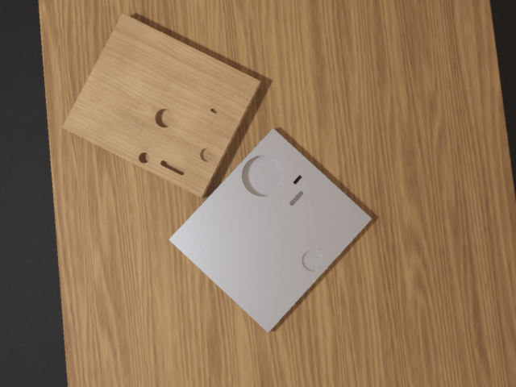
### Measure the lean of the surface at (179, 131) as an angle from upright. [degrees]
90 degrees

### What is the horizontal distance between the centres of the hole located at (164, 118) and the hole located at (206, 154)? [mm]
71 mm

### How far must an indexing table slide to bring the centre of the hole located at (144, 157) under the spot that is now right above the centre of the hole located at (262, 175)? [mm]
149 mm

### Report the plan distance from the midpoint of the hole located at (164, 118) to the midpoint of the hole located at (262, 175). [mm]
142 mm

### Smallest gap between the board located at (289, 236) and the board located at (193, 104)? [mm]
5 mm

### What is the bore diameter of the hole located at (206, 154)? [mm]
17 mm

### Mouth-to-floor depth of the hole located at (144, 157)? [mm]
8 mm

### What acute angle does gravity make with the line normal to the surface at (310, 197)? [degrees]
0 degrees

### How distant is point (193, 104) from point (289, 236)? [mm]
204 mm

